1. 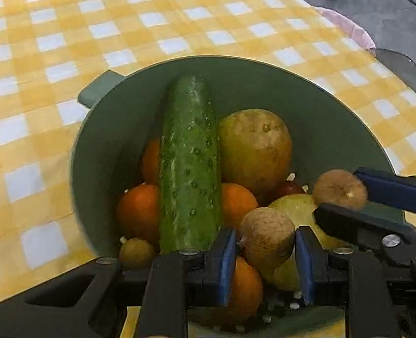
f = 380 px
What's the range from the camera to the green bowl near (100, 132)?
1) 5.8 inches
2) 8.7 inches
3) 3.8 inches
2) 8.7 inches
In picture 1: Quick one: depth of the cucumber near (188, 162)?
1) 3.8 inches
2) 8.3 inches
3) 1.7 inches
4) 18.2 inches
2) 8.3 inches
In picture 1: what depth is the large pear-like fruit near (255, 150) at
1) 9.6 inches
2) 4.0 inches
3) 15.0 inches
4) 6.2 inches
1) 9.6 inches
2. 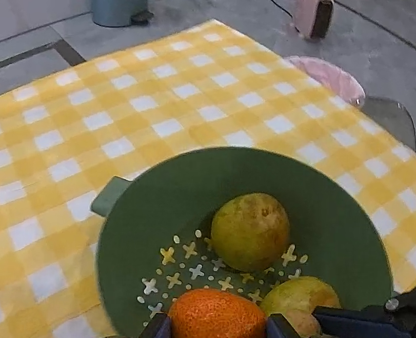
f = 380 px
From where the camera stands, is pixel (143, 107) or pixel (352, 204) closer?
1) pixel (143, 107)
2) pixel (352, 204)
2) pixel (352, 204)
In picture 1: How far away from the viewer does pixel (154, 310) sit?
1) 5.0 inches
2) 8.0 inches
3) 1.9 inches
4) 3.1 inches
4) 3.1 inches
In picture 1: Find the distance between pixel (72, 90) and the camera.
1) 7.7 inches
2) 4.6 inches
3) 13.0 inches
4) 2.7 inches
3) 13.0 inches
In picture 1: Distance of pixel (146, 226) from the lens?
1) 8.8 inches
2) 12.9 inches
1) 8.8 inches
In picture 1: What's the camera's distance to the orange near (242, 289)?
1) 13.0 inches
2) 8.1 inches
2) 8.1 inches
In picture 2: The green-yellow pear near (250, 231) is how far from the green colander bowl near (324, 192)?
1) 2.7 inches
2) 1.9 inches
1) 2.7 inches
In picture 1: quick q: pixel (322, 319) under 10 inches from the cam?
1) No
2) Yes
2) Yes
